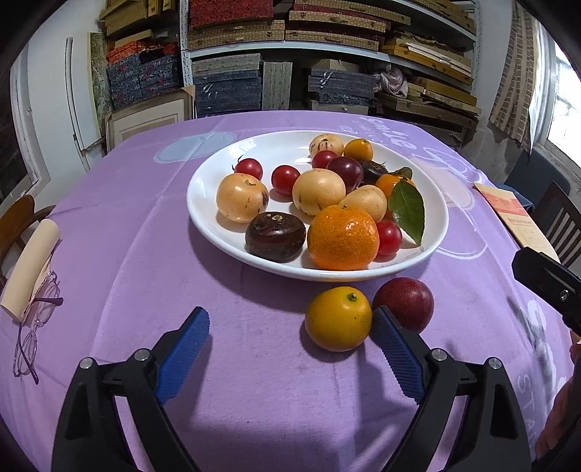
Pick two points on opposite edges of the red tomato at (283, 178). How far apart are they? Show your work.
Physical size ≈ 2.8 cm
Endpoints: (278, 192), (289, 165)
Size in pixels = √((289 − 278)² + (192 − 165)²) = 29 px
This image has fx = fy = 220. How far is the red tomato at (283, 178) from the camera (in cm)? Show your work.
Depth = focal length × physical size ÷ size in pixels = 220 × 2.8 ÷ 29 = 21.2 cm
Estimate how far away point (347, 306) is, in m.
0.11
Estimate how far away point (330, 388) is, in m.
0.11
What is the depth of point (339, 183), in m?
0.18
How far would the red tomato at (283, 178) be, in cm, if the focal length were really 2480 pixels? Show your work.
Depth = focal length × physical size ÷ size in pixels = 2480 × 2.8 ÷ 29 = 239.4 cm
